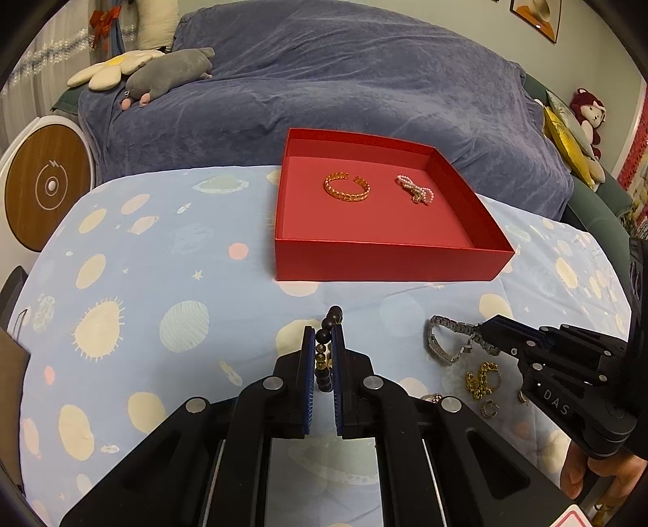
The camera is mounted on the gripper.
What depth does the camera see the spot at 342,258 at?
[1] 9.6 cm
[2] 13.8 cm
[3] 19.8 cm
3

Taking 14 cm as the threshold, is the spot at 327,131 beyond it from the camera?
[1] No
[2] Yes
2

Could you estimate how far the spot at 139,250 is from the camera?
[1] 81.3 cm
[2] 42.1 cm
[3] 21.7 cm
3

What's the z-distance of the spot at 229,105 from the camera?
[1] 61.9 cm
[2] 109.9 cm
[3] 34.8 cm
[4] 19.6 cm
1

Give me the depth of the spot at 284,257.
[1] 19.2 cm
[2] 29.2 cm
1

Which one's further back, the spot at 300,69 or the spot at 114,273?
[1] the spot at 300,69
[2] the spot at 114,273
1

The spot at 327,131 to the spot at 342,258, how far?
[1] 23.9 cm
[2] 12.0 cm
1

